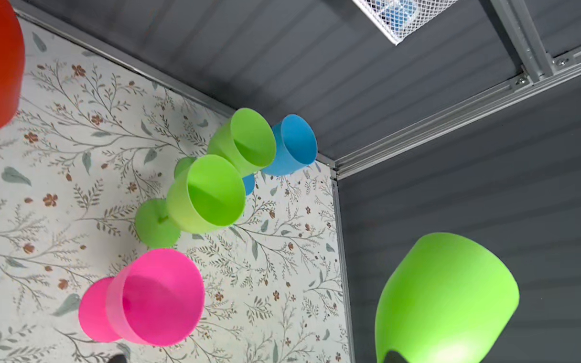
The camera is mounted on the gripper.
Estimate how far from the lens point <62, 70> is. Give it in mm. around 438 mm
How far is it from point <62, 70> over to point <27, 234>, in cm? around 22.9 cm
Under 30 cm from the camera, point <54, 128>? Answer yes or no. no
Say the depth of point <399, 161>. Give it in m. around 0.841 m
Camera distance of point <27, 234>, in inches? around 13.8 in
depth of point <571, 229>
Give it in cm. around 58.2 cm
